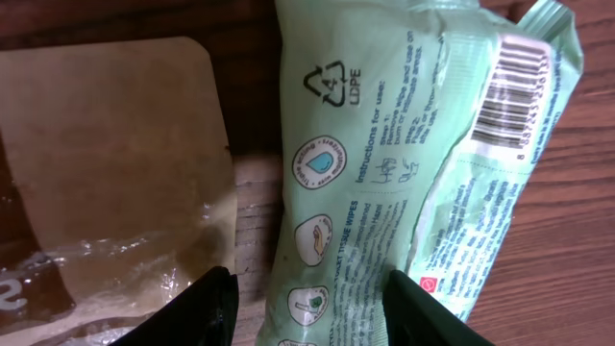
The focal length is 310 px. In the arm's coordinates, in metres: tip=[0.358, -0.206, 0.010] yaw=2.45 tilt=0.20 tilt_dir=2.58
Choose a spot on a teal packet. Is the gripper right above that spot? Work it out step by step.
Teal packet: at (428, 86)
Spot straight below the gripper: (305, 284)
Gap right in the image ≈ 0.025 m
Gap up in the image ≈ 0.059 m
Image right, in the arm's axes = (cos(yaw), sin(yaw)) = (cos(2.45), sin(2.45)) = (-0.770, 0.638)
Image up, in the arm's axes = (-sin(yaw), cos(yaw)) = (-0.638, -0.770)
Move = gap right × image right + gap up × image up = 0.025 × (-0.770, 0.638) + 0.059 × (-0.638, -0.770) = (-0.057, -0.029) m
Goal = tip + move = (0.358, -0.206) + (-0.057, -0.029) = (0.301, -0.235) m
Distance to move = √((-0.057)² + (-0.029)²) = 0.064 m
Lined up (within 0.02 m)? 0.064 ≥ 0.02, so no
